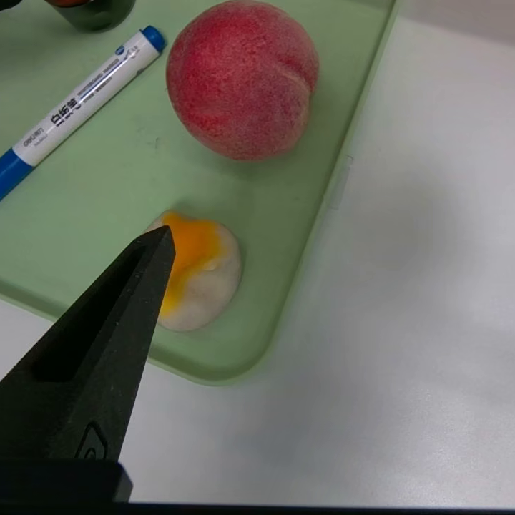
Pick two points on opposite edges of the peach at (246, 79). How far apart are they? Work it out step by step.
Real size: about 6.6 cm
Opposite edges: (168, 62), (310, 94)
Size in pixels = sqrt((310 - 168)^2 + (94 - 62)^2) = 146 px
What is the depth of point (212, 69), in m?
0.193
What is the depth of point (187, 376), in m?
0.247
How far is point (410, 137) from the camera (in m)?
0.252
